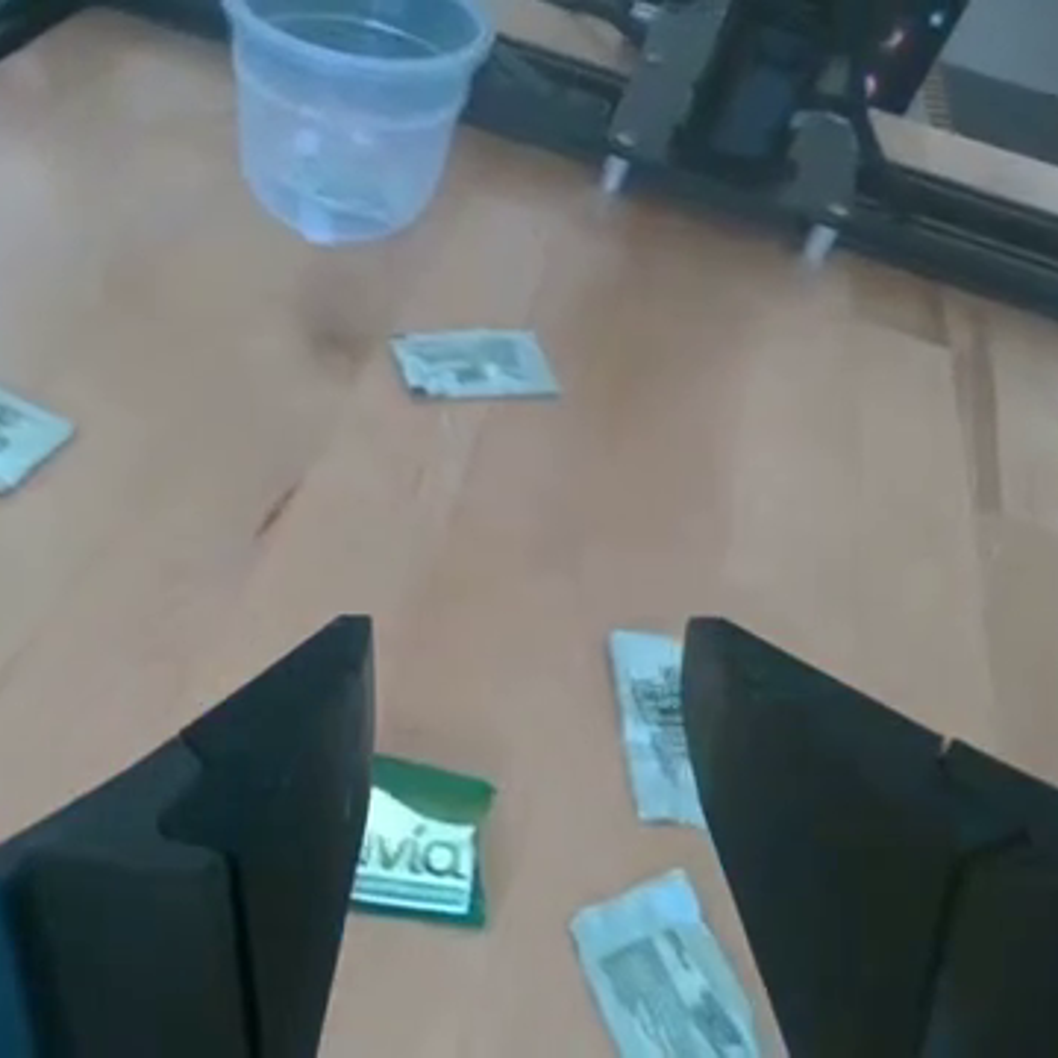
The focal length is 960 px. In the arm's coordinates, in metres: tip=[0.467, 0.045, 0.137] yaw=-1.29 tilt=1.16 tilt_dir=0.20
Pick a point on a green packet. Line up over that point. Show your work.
Green packet: at (421, 865)
Spot straight below the gripper: below the image
Gap right in the image ≈ 0.012 m
Gap up in the image ≈ 0.042 m
Image right, in the arm's axes = (cos(yaw), sin(yaw)) = (cos(-1.29), sin(-1.29)) = (0.277, -0.961)
Image up, in the arm's axes = (-sin(yaw), cos(yaw)) = (0.961, 0.277)
Move = gap right × image right + gap up × image up = 0.012 × (0.277, -0.961) + 0.042 × (0.961, 0.277) = (0.044, 0.000) m
Target = tip + move = (0.467, 0.045) + (0.044, 0.000) = (0.511, 0.045) m
Length of the move = √(0.044² + 0.000²) = 0.044 m
Lined up already (within 0.02 m)? 0.044 ≥ 0.02, so no
